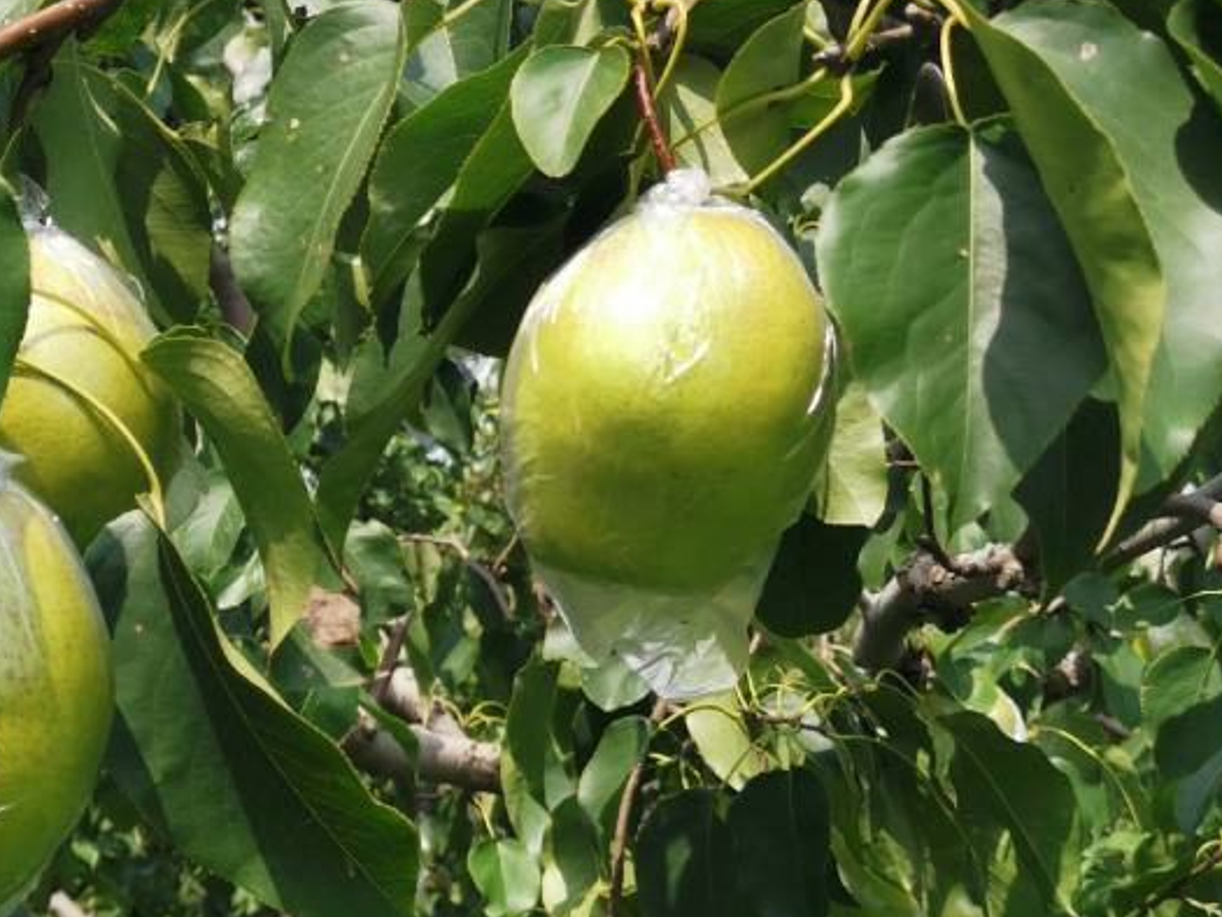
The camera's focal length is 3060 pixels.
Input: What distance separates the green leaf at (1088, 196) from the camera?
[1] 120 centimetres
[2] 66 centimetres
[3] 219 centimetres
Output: [2]
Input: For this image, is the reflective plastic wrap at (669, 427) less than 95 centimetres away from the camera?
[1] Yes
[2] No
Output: [1]
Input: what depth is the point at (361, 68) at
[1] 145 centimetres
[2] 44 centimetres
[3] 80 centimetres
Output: [3]
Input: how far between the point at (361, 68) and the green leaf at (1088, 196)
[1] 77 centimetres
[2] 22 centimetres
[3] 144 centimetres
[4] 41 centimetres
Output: [2]
